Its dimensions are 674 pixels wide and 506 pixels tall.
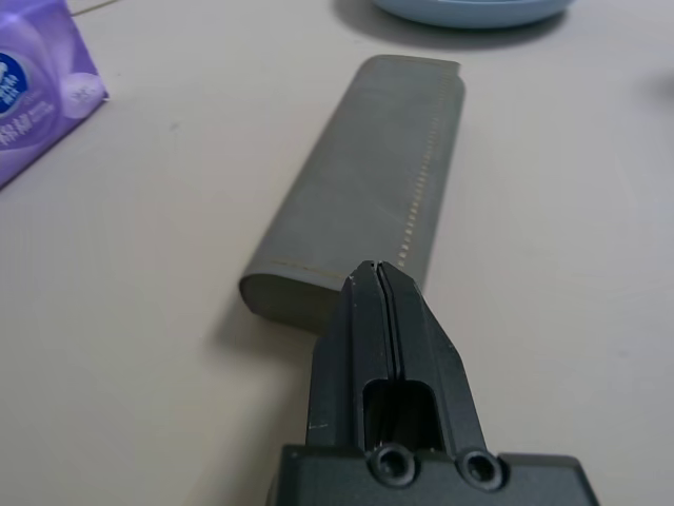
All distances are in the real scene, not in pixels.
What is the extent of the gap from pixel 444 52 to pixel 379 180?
0.181 meters

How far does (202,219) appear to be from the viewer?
180 mm

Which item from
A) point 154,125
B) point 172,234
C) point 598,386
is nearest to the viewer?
point 598,386

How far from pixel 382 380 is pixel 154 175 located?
0.170 meters

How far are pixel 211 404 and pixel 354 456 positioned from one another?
0.080 meters

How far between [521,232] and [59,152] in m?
0.230

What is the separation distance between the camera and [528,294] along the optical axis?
151mm

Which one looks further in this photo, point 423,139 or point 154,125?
point 154,125

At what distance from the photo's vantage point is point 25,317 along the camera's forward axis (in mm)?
149

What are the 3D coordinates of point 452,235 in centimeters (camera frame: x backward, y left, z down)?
(-17.1, -4.8, -0.8)

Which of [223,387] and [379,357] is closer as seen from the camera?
[379,357]

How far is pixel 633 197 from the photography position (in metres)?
0.184

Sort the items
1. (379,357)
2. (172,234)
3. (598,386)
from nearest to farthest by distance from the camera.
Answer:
1. (379,357)
2. (598,386)
3. (172,234)

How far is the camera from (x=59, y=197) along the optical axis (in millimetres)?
193

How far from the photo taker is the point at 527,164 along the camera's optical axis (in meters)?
0.201

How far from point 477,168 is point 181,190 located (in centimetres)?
14.1

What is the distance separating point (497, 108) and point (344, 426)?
0.221 m

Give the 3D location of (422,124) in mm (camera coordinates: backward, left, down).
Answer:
(-181, -38, -57)

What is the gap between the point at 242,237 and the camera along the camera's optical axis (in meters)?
0.171

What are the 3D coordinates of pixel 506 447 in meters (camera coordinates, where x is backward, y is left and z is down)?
(-0.117, -0.048, 0.054)

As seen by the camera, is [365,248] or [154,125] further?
[154,125]

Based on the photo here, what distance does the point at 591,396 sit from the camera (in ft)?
0.411

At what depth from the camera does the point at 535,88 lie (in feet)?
0.826
